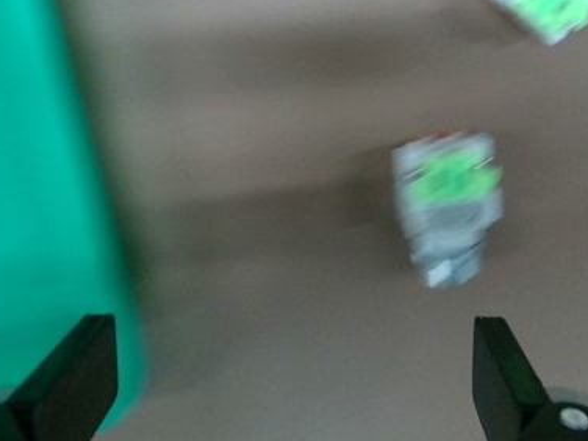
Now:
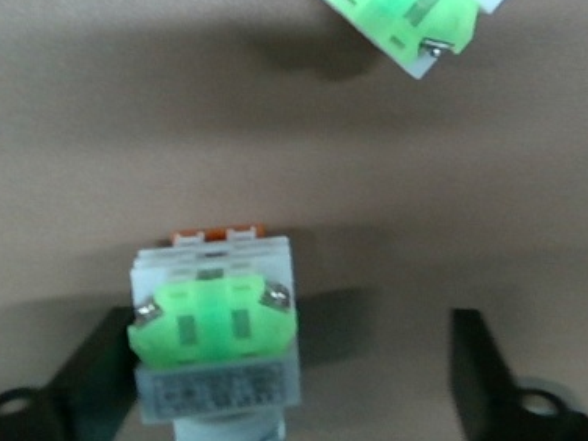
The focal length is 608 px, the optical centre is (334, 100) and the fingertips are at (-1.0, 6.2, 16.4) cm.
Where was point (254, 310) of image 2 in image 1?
[476, 169]
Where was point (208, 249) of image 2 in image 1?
[444, 140]
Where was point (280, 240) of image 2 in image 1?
[478, 133]
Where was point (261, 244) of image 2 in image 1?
[469, 135]
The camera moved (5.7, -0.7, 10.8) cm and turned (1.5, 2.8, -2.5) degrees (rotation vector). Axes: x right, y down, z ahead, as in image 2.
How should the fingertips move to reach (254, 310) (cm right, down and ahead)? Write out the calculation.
Same point in image 1: (476, 169)
Lens distortion: small
With the camera's turn undone = (476, 169) rotated by (-1.5, -2.8, 2.5) degrees = (442, 190)
Disparity in x = 442 - 254 = 188 px
Pixels from centre = 442 - 334 = 108 px
Depth = (focal length * move right - pixels from centre * move ahead) / disparity = (608 * 5.7 - 108 * 10.8) / 188 = (3465.6 - 1166.4) / 188 = 2299.2 / 188 = 12.2 cm
Right of the camera = (x - centre x) * depth / focal length = (254 - 334) * 12.2 / 608 = -1.6 cm
Down from the camera = (y - centre y) * depth / focal length = (310 - 100) * 12.2 / 608 = 4.2 cm
From the fingertips = (right, down, depth) - fingertips = (-1.6, 4.2, 12.2) - (-1.0, 6.2, 16.4) = (-0.6, -2.0, -4.2) cm
Would the fingertips close on that exact spot? no
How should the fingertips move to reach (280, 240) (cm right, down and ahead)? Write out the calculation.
Same point in image 1: (478, 133)
Lens distortion: small
With the camera's turn undone = (478, 133) rotated by (-1.5, -2.8, 2.5) degrees = (445, 154)
Disparity in x = 445 - 280 = 165 px
Pixels from centre = 445 - 334 = 111 px
Depth = (focal length * move right - pixels from centre * move ahead) / disparity = (608 * 5.7 - 111 * 10.8) / 165 = (3465.6 - 1198.8) / 165 = 2266.8 / 165 = 13.7 cm
Right of the camera = (x - centre x) * depth / focal length = (280 - 334) * 13.7 / 608 = -1.2 cm
Down from the camera = (y - centre y) * depth / focal length = (240 - 100) * 13.7 / 608 = 3.2 cm
From the fingertips = (right, down, depth) - fingertips = (-1.2, 3.2, 13.7) - (-1.0, 6.2, 16.4) = (-0.2, -3.0, -2.7) cm
Would the fingertips close on that exact spot? no
